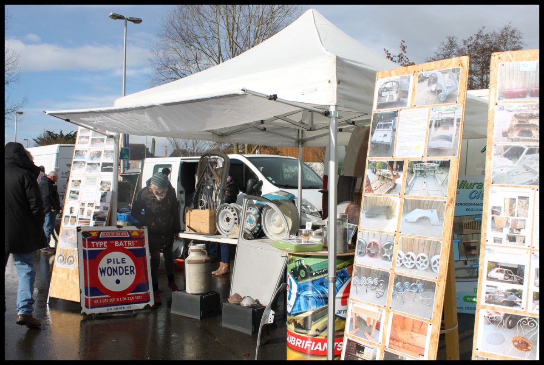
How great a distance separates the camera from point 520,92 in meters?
2.97

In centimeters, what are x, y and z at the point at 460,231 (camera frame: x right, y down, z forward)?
(228, 59, 548)

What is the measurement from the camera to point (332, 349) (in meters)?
3.67

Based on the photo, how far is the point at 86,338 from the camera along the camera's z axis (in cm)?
483

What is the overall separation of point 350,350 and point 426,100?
6.45ft

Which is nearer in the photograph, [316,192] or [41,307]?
[41,307]

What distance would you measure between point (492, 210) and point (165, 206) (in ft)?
14.4

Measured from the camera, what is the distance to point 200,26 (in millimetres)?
25109

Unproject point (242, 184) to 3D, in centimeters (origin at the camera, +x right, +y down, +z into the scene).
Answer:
(-58, 5, 883)

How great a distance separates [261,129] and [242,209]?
188 centimetres

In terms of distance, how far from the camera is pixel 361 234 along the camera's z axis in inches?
138

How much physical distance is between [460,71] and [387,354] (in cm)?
207

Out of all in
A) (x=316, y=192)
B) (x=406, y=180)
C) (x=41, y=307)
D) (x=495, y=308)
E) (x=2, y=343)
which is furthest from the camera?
(x=316, y=192)

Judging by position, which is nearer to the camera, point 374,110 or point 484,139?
point 374,110

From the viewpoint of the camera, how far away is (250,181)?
7.72 meters

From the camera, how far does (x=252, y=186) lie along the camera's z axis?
780 centimetres

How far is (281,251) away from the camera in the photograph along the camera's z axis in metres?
4.90

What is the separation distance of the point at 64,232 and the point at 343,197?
3.78 meters

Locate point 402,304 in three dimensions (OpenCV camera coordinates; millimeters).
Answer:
(926, 863, 3201)

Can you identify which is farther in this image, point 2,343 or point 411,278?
point 2,343

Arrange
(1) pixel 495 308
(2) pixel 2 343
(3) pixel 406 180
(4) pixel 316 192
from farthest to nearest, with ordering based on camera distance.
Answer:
1. (4) pixel 316 192
2. (2) pixel 2 343
3. (3) pixel 406 180
4. (1) pixel 495 308

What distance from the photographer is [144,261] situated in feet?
19.1

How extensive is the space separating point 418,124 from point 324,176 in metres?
3.94
